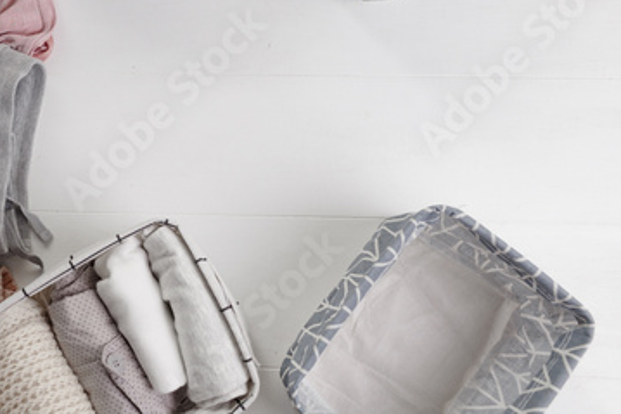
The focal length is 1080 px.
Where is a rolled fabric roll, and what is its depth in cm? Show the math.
Pixel: (198, 323)
Edge pixels: (160, 227), (227, 401)
Size in pixels = √((227 − 160)² + (401 − 227)²) = 186 px
True size ≈ 16.1 cm
Depth = focal length × true size / size in pixels = 1080 × 16.1 / 186 = 93.5 cm
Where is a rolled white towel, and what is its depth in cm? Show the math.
Pixel: (140, 314)
Edge pixels: (115, 248), (173, 390)
Size in pixels = √((173 − 115)² + (390 − 248)²) = 153 px
True size ≈ 13.4 cm
Depth = focal length × true size / size in pixels = 1080 × 13.4 / 153 = 94.6 cm
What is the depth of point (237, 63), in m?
1.090
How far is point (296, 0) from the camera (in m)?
1.097
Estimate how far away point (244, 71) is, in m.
1.089
